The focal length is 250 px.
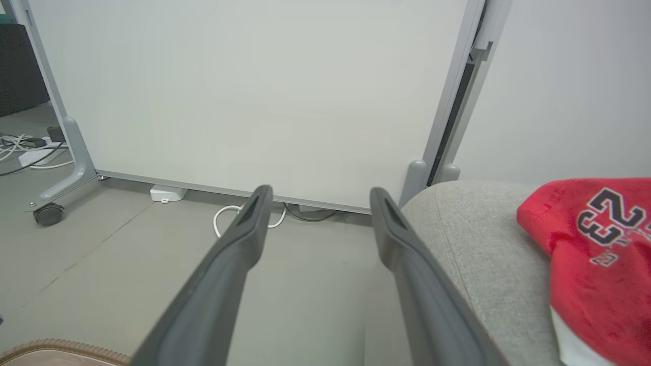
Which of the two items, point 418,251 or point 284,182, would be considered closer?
point 418,251

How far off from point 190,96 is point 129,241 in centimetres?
39.6

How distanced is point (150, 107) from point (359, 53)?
527 mm

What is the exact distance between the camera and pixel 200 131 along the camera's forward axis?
0.634 metres

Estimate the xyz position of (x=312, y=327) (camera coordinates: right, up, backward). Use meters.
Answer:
(-0.020, -0.282, -0.478)

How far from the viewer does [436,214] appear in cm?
26.6

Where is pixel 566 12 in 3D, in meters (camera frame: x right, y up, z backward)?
(0.433, 0.299, -0.408)

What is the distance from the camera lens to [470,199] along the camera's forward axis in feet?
0.874

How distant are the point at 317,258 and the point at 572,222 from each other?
0.514 m

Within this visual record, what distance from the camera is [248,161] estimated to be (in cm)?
65.9

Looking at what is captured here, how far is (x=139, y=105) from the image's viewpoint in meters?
0.621

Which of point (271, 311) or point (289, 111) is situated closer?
point (271, 311)

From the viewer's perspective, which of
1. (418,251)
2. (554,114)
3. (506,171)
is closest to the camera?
(418,251)

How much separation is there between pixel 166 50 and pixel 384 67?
1.575ft

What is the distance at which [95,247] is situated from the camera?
592 mm

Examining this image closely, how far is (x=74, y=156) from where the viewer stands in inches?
27.86

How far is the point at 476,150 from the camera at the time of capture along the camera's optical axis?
0.559 m
